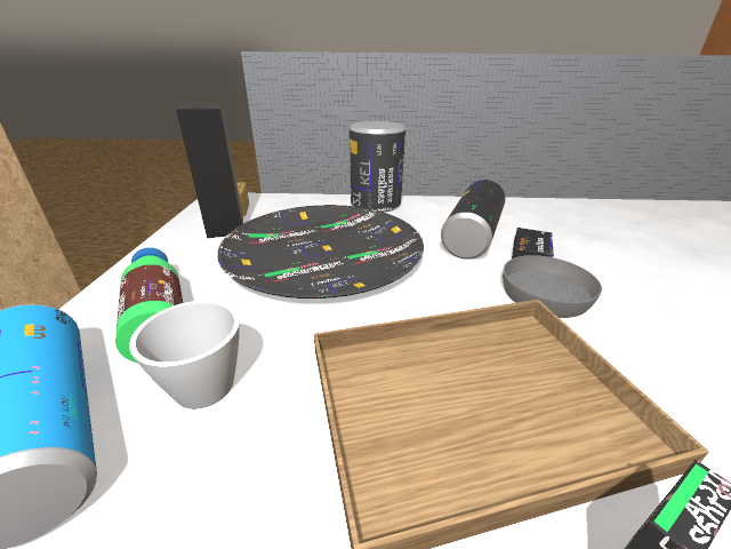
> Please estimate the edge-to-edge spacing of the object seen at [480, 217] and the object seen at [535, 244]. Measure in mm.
22mm
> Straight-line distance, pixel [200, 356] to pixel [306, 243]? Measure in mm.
236mm
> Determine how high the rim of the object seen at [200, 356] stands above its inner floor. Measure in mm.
41mm
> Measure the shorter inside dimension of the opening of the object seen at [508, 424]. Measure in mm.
133mm
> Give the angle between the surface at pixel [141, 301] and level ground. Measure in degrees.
4 deg
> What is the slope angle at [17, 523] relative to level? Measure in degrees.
90 deg
